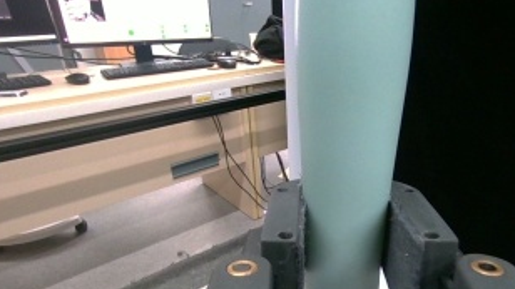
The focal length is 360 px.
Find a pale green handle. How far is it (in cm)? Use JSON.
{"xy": [351, 149], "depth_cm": 8.6}
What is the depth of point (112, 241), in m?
1.695
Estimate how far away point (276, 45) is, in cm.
169.2
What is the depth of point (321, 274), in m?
0.103
